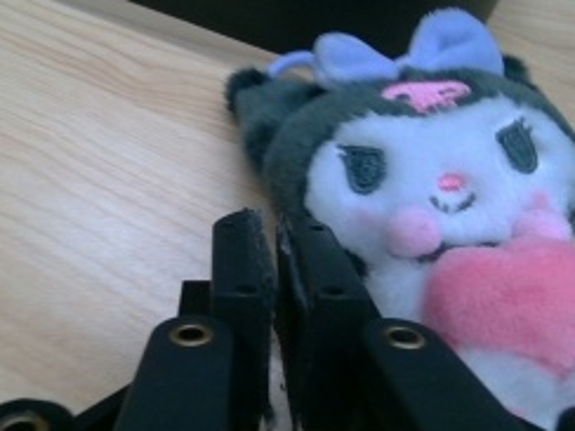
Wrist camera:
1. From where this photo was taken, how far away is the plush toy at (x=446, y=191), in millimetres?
104 millimetres.
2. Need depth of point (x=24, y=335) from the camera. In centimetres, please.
11.7 centimetres.
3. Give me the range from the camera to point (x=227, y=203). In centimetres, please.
15.0 centimetres.
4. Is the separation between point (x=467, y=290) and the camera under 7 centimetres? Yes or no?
No.
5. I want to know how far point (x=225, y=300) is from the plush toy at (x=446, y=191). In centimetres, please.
5.3 centimetres.
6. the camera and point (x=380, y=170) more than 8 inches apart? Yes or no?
No.
